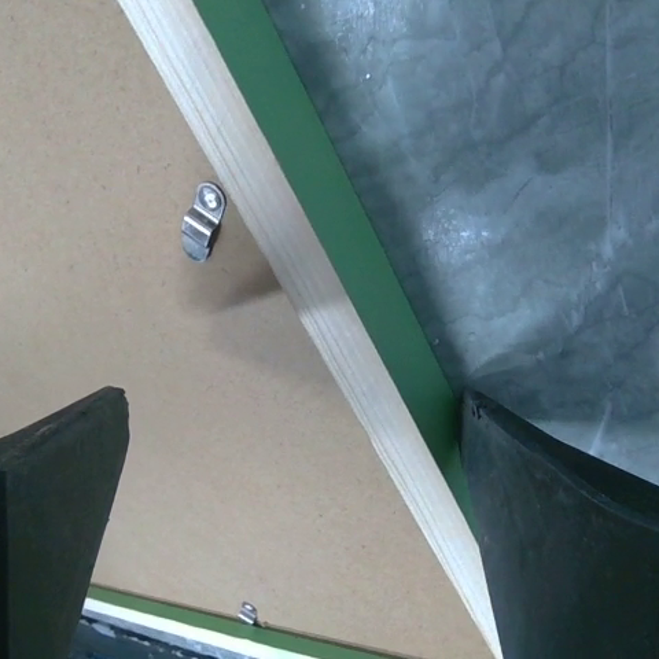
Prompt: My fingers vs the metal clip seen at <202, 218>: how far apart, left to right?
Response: Left by 23 mm

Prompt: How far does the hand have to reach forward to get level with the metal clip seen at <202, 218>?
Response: 37 mm

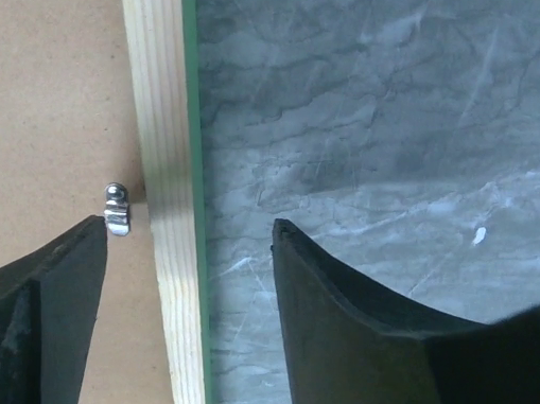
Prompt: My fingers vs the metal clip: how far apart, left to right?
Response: Left by 27 mm

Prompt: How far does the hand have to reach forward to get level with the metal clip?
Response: 19 mm

